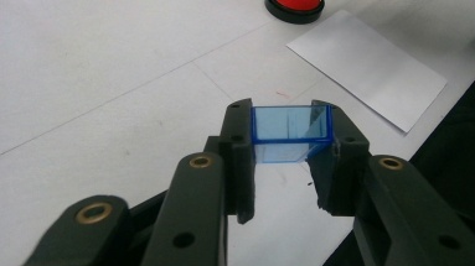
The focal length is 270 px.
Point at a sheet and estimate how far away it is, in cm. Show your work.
Location: (367, 60)
Opposite edges: (315, 27), (427, 107)
Apparent size = sqrt((427 - 315)^2 + (107 - 27)^2) = 138 px
Actual size ≈ 14.5 cm
Depth = focal length * actual size / apparent size = 270 * 14.5 / 138 = 28.4 cm
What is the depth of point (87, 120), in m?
0.203
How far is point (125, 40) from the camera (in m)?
0.251
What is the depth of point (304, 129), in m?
0.097
